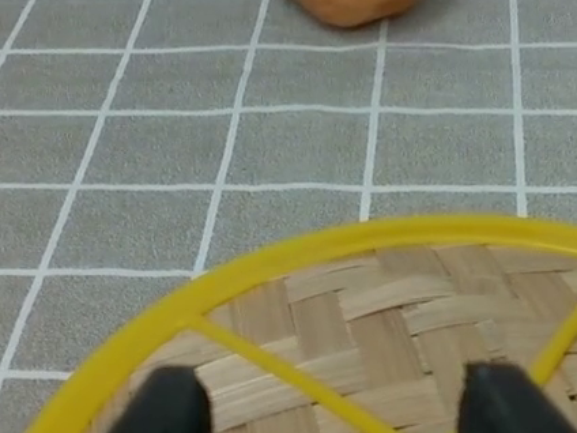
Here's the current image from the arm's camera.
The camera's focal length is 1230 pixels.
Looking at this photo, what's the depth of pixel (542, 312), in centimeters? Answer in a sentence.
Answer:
From where the picture was taken, pixel (542, 312) is about 30.7 centimeters away.
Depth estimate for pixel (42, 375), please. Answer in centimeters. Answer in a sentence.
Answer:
Looking through the camera, pixel (42, 375) is about 31.8 centimeters away.
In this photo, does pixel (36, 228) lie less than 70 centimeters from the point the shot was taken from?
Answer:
Yes.
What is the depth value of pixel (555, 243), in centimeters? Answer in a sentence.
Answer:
Pixel (555, 243) sits 32.5 centimeters from the camera.
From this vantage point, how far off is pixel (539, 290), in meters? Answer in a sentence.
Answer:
The estimated depth of pixel (539, 290) from the camera is 0.313 meters.
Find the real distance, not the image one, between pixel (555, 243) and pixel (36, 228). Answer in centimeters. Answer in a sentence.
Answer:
distance from pixel (555, 243) to pixel (36, 228) is roughly 14.9 centimeters
